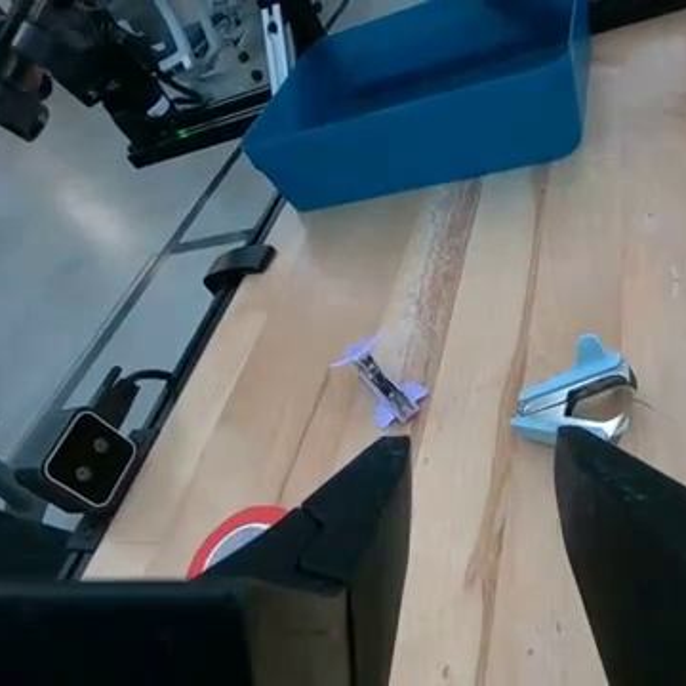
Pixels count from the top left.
1. Along the approach axis, how far is the tiny stapler located at (603, 372) ahead of the jaws?
about 5.5 inches
2. State the distance between the gripper fingertips and the blue tray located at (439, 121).
about 13.5 inches
3. The tiny stapler located at (603, 372) sideways from the fingers: how far?
right 2.5 inches
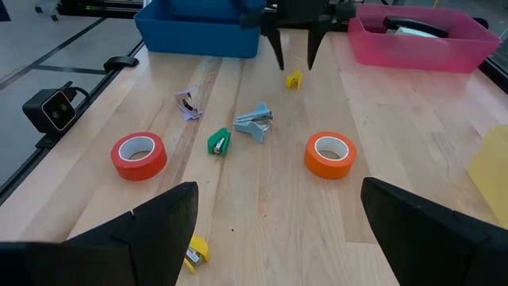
4. Along the approach axis, how far is the light blue staple remover ahead of the jaws?
about 9.5 inches
5. State the distance between the gripper fingertips and the orange tape located at (329, 168).
about 8.3 inches
6. The light blue staple remover sideways from the fingers: how far?
left 0.7 inches
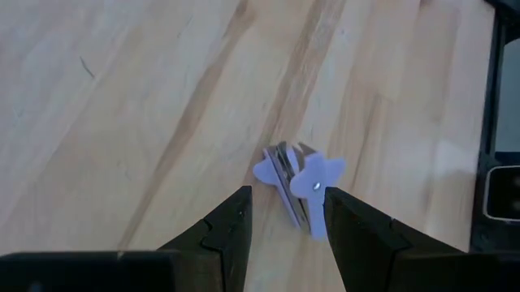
7. Along the approach axis, how far is the lilac stapler remover ahead of the jaws?
about 0.6 inches
8. The lilac stapler remover sideways from the fingers: how far?
right 0.4 inches
